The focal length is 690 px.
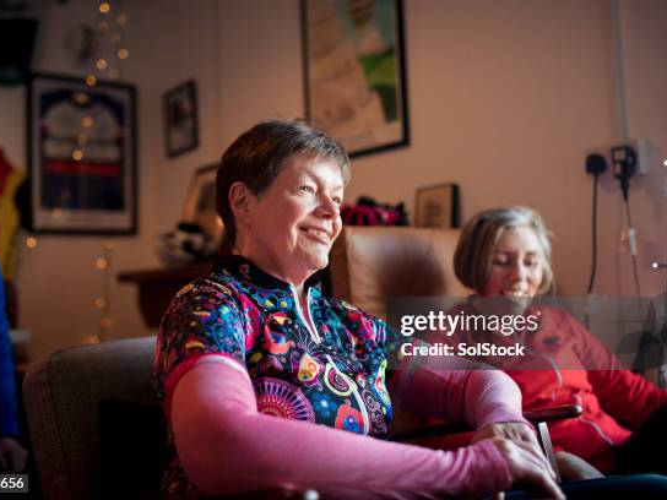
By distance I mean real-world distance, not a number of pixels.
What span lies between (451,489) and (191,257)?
2554 millimetres

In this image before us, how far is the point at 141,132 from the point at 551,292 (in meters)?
3.07

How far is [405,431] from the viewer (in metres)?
1.38

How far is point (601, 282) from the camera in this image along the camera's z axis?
209cm

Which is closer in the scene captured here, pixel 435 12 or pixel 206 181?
pixel 435 12

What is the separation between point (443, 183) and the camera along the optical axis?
2.61 metres

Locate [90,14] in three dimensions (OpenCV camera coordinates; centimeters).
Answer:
(-146, -141, 412)

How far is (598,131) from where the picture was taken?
83.1 inches

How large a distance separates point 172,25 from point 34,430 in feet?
11.5

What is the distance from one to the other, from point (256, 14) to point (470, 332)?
2.49 m

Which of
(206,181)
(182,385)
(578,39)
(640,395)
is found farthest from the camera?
(206,181)

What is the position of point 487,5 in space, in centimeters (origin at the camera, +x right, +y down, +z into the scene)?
(54, -85, 242)

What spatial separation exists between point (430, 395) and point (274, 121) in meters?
0.59

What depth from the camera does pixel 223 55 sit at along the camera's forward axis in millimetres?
3802

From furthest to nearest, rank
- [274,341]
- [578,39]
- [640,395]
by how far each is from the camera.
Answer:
[578,39] → [640,395] → [274,341]

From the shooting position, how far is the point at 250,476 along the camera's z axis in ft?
2.71

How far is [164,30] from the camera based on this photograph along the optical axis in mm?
4264

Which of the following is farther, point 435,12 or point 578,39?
point 435,12

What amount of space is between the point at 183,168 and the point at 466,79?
2092 millimetres

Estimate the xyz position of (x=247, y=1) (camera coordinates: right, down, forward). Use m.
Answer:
(-0.46, -1.31, 3.64)

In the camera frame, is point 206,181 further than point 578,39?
Yes

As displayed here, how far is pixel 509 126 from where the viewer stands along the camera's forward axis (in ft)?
7.77

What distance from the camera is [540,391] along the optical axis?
5.43 feet
